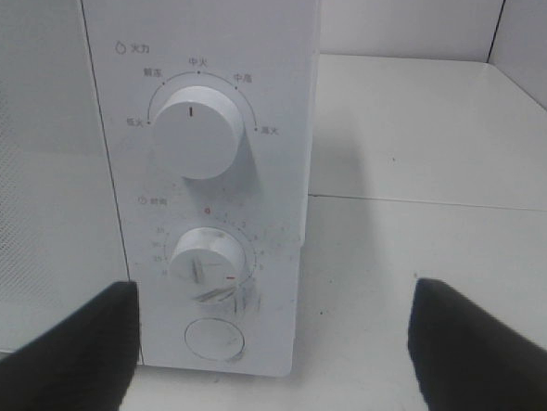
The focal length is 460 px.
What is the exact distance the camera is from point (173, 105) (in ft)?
0.606

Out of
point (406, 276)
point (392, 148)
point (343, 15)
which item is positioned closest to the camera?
point (406, 276)

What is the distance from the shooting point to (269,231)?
23.3 cm

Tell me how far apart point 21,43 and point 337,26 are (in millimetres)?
871

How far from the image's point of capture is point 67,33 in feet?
0.628

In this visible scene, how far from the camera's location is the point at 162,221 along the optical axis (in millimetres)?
236

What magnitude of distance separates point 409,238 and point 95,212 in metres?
0.317

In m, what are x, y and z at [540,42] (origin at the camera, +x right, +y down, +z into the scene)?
(0.453, -0.277, 0.785)

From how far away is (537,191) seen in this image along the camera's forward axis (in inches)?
21.66

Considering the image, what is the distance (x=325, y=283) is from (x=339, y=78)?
0.603 m

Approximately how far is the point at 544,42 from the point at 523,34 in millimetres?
83

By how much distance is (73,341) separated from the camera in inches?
3.40

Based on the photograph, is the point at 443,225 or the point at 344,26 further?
the point at 344,26

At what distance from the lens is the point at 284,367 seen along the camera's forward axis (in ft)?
0.945

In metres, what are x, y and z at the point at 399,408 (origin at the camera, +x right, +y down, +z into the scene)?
(0.079, 0.127, 0.297)

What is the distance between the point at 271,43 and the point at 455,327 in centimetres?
13.2

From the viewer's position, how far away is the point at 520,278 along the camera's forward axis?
0.414 meters

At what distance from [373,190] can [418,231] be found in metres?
0.084

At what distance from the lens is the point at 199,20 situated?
7.20 inches

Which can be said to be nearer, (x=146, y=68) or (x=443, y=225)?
(x=146, y=68)

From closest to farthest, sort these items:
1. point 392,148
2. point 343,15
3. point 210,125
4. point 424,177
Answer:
point 210,125
point 424,177
point 392,148
point 343,15

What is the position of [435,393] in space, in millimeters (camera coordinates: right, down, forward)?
(37, 43, 108)

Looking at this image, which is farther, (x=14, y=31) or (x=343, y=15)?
(x=343, y=15)
